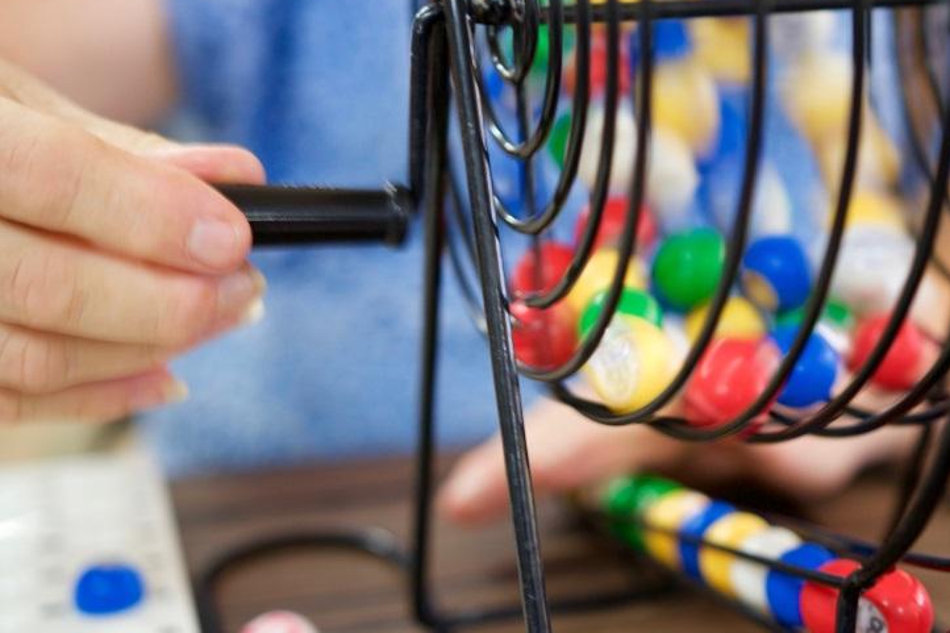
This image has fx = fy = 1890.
Judging by the image, how wide do you think the green bingo ball @ [688, 267] is?
A: 0.022m B: 0.046m
-> A
Longest side of the white bingo ball @ [670, 179] — how long?
A: 0.012m B: 0.026m
-> B
Please tell me the depth of the green bingo ball @ [688, 267] as seen from the camera.
A: 0.464m B: 0.310m
-> A
Would a ruler show the yellow bingo ball @ [630, 363] as wider than 0.03m?
A: No B: Yes
-> A
Longest visible extent of the blue bingo ball @ [807, 369]?
A: 0.018m B: 0.028m
-> A
What's your best estimate of how long the numbered ball @ [728, 380] is?
A: 0.041m B: 0.014m C: 0.024m D: 0.008m
-> C
